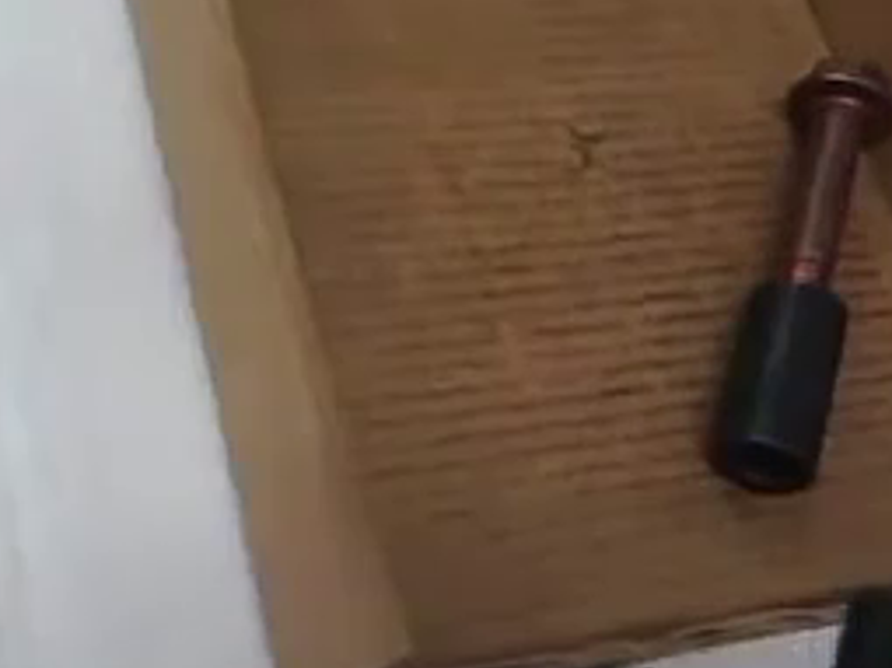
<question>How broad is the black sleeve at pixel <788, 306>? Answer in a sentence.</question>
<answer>To grasp the black sleeve at pixel <788, 306>, the gripper must open about 1.8 cm.</answer>
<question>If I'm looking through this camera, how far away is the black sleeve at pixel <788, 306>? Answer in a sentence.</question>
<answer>The black sleeve at pixel <788, 306> lies at roughly 29.9 cm from the camera.</answer>
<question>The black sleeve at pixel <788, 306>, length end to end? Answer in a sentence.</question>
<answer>Tip to tip, the black sleeve at pixel <788, 306> measures about 3.7 cm.</answer>
